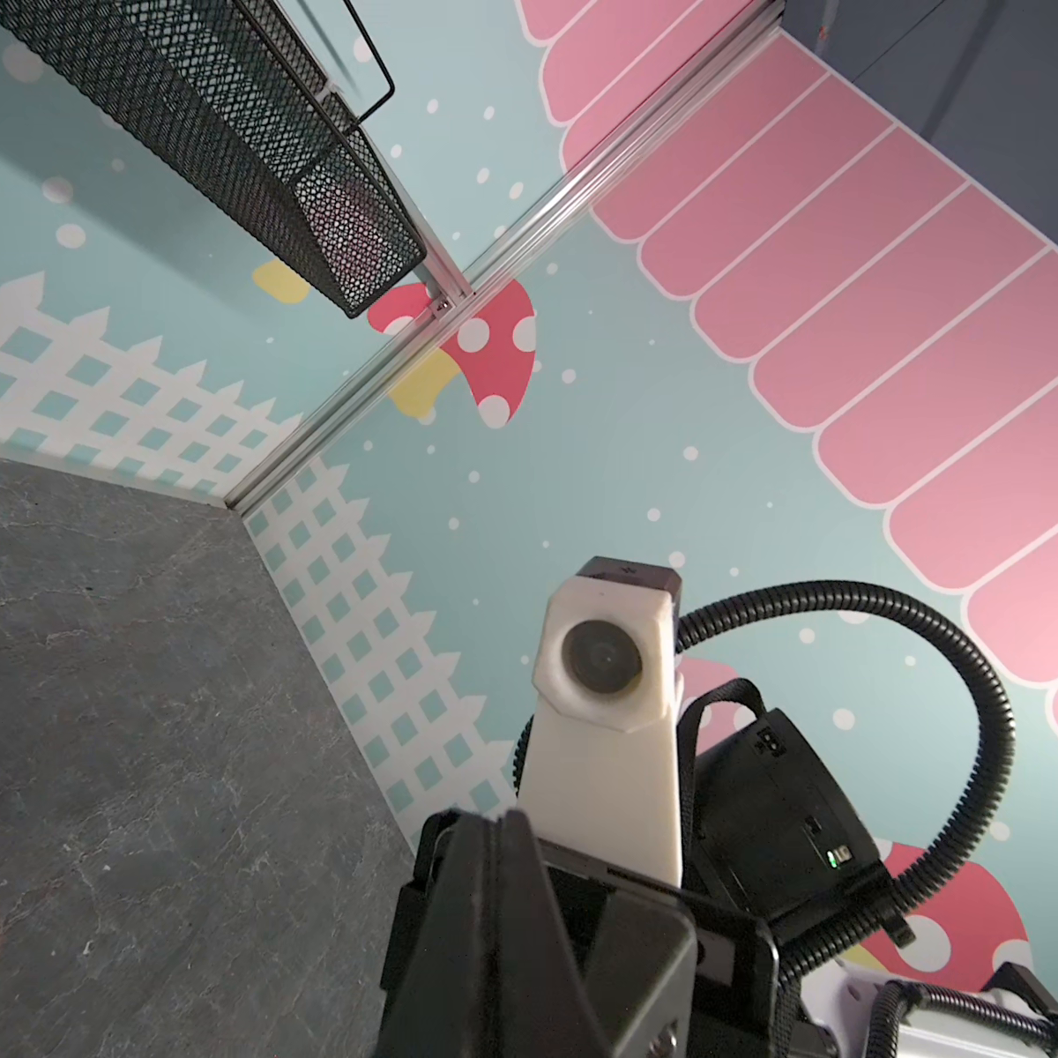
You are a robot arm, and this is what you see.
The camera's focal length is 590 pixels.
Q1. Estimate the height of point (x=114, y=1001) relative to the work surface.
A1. around 0 centimeters

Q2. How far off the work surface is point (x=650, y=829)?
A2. around 36 centimeters

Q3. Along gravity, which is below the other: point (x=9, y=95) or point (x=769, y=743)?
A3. point (x=9, y=95)

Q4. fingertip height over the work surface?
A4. around 36 centimeters

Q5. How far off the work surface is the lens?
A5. around 40 centimeters

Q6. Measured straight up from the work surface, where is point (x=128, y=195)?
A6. around 25 centimeters

